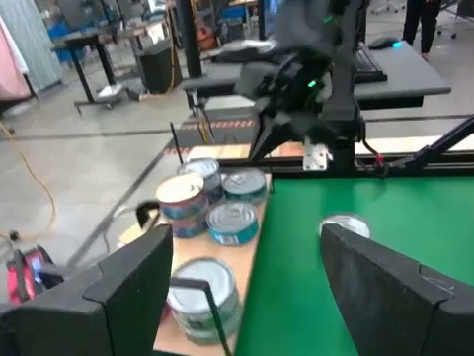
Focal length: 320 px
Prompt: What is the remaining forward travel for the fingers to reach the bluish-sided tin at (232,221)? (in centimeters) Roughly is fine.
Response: Approx. 38 cm.

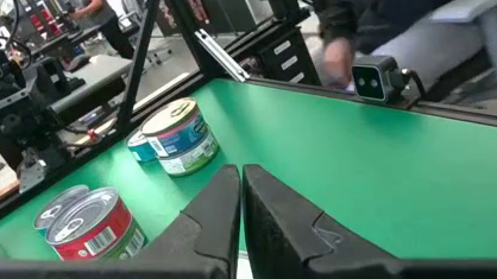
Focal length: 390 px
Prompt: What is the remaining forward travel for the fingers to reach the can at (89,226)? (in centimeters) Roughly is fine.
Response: Approx. 21 cm.

